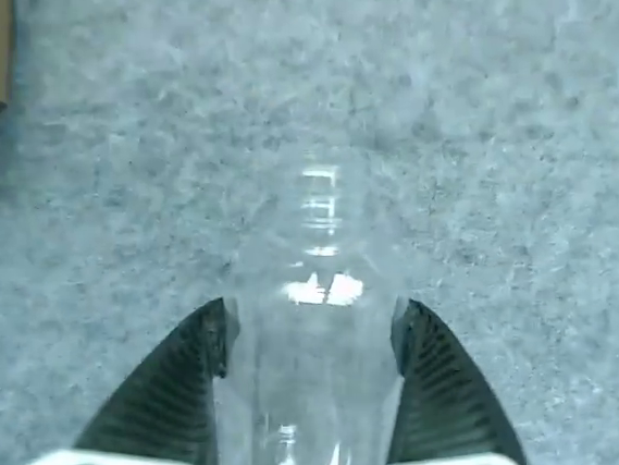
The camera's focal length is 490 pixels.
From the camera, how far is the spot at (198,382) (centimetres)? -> 9.6 centimetres.
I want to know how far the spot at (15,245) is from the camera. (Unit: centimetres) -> 15.7 centimetres.
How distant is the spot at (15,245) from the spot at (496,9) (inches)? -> 6.6 inches.
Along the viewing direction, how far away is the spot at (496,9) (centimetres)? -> 15.4 centimetres.
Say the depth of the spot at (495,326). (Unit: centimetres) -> 16.9 centimetres.
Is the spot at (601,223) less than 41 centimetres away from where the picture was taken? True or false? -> True.
